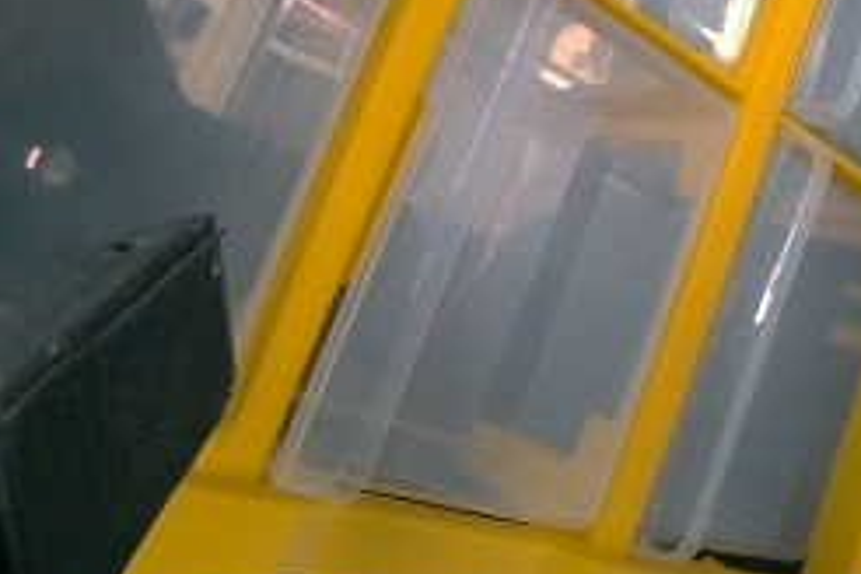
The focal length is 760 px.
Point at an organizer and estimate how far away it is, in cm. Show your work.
Location: (467, 407)
Opposite edges: (428, 500), (623, 31)
Size in the image = √((623 - 428)² + (500 - 31)²) = 508 px
Physical size ≈ 11.4 cm
Distance = focal length × physical size / size in the image = 760 × 11.4 / 508 = 17.1 cm
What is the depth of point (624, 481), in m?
0.185
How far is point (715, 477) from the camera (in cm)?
19.3
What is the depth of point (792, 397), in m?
0.227
